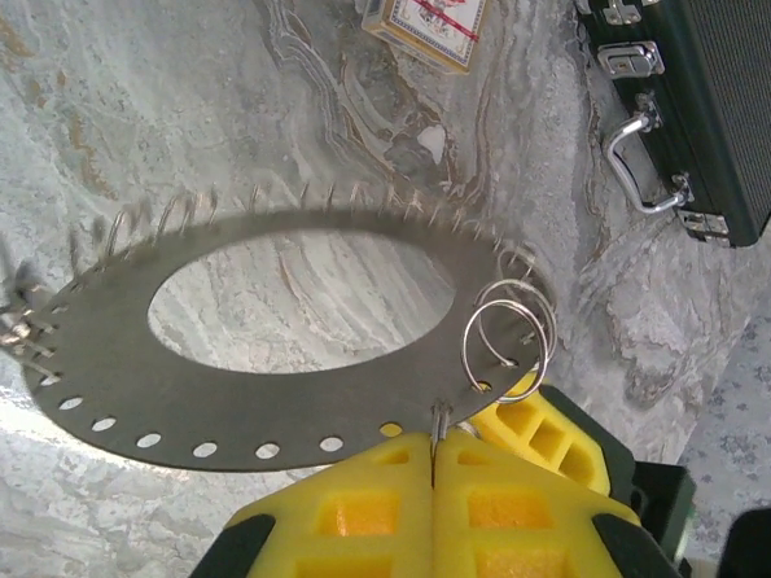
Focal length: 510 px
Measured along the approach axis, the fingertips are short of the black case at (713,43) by 29.0 cm.
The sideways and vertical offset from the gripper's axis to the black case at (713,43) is 18.5 cm right and 6.2 cm up.
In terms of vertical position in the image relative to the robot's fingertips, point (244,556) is further down.
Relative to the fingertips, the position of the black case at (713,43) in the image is higher.
